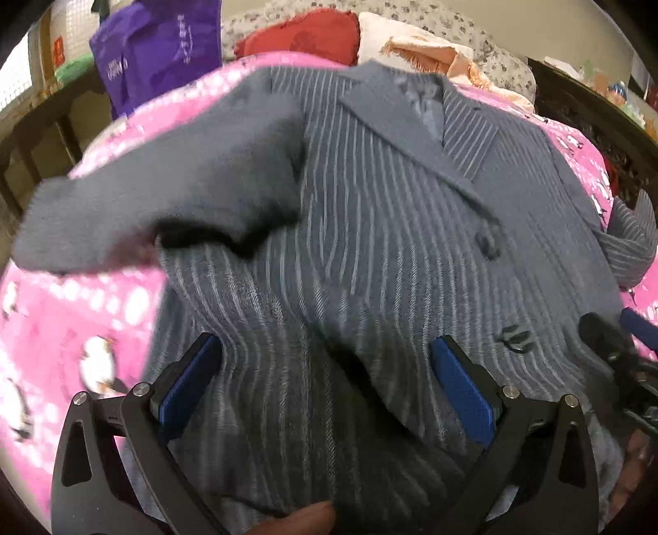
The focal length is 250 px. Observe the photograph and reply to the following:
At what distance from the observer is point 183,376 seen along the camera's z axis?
0.072 metres

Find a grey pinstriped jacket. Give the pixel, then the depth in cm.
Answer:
(370,231), 14.6 cm

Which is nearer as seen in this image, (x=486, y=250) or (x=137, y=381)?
(x=137, y=381)

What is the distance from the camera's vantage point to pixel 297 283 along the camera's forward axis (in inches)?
4.32

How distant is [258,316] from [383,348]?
0.170 feet

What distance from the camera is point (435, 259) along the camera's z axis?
0.436 ft

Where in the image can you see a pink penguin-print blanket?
(62, 321)

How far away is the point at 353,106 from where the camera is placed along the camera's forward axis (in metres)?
0.206

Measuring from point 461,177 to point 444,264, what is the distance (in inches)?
3.44

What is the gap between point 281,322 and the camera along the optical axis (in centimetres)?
9.7

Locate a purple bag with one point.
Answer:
(156,50)

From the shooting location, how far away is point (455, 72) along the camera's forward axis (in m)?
0.466

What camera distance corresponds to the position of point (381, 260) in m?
0.134

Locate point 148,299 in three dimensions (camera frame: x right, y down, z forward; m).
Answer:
(-0.103, 0.018, 0.120)

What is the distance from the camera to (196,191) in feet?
0.332

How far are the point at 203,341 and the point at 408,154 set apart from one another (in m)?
0.192

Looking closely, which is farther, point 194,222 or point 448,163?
point 448,163

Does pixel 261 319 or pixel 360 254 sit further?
pixel 360 254

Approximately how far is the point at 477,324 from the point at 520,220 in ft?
0.407

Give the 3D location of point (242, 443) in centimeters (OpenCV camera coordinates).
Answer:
(-3.0, 6.2, 7.1)
